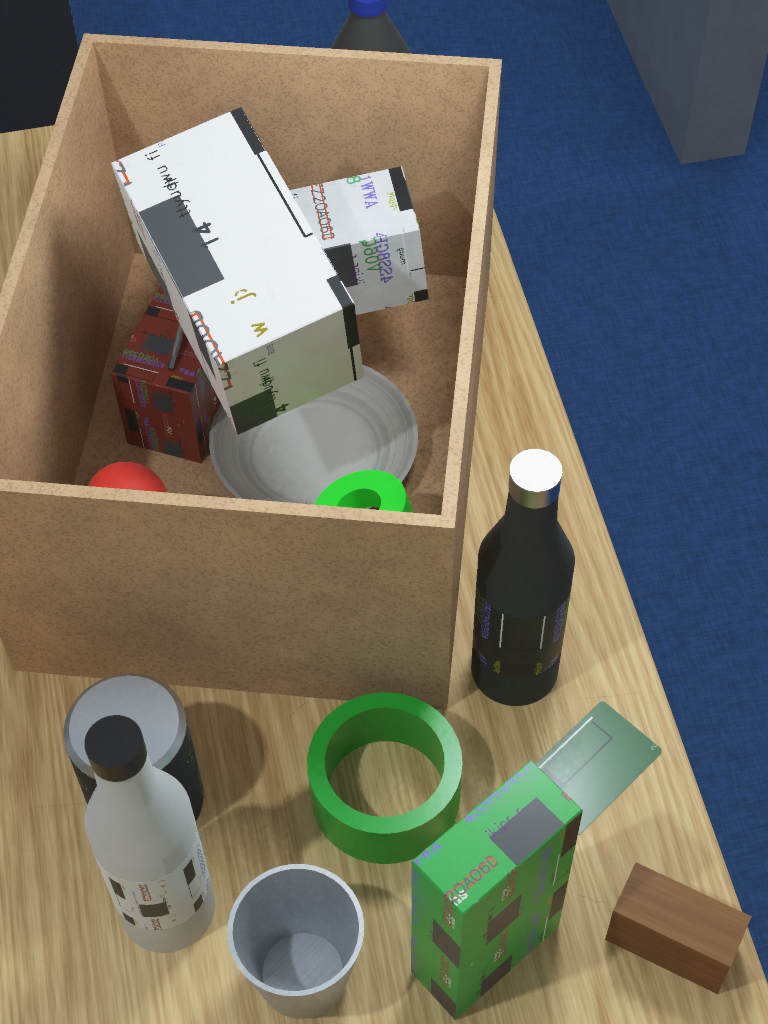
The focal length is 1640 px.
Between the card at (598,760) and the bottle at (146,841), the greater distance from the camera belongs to the card.
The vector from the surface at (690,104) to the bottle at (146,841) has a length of 1.886 m.
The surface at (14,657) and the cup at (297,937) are 0.276 m apart.
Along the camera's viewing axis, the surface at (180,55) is 1.173 m out.
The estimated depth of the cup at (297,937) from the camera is 1.019 m.
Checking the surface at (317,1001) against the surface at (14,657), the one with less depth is the surface at (317,1001).
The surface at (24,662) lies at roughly 1.122 m from the camera.
